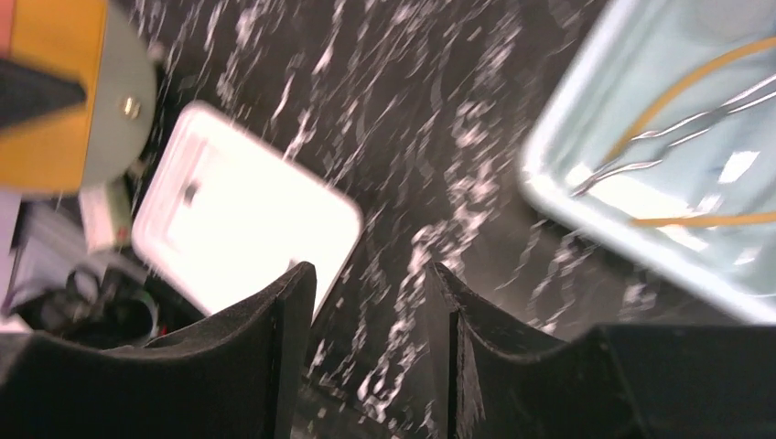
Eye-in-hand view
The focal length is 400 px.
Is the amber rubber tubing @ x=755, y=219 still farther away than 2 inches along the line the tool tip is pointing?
yes
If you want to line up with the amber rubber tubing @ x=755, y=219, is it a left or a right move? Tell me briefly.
Should be right.
